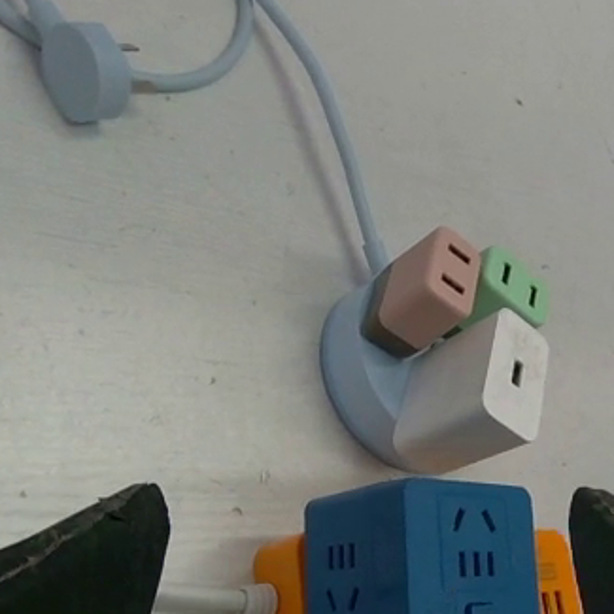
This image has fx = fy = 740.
Q1. my fingertips and the cube located at (418, 573): how far apart? I need it in cm. Digits only.
A1. 8.3

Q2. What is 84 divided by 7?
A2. It is 12

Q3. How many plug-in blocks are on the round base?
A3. Three blocks

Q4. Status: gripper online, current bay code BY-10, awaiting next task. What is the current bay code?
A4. The current bay code is BY-10.

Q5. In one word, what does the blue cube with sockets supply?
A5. Electricity

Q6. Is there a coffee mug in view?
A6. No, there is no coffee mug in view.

